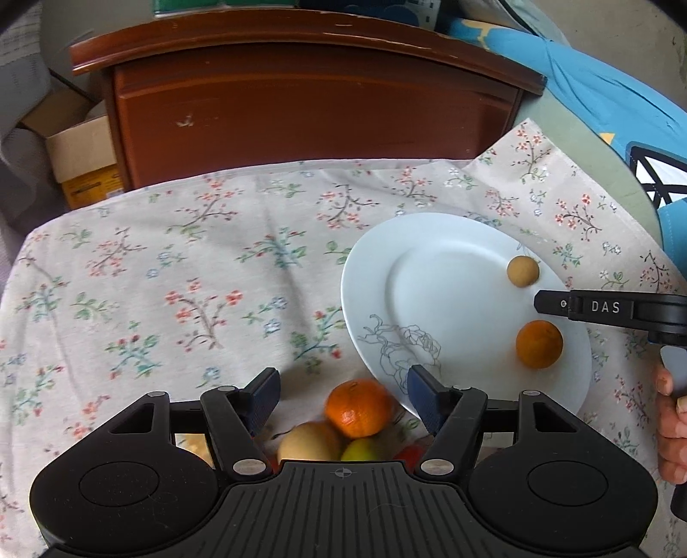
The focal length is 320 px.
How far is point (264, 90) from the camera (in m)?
0.231
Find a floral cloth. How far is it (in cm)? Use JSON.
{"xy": [180, 287], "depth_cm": 20.5}
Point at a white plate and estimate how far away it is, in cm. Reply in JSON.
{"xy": [428, 293], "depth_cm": 22.6}
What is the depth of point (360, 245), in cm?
22.4
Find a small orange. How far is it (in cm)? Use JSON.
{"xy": [359, 407], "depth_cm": 13.8}
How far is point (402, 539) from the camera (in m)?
0.041
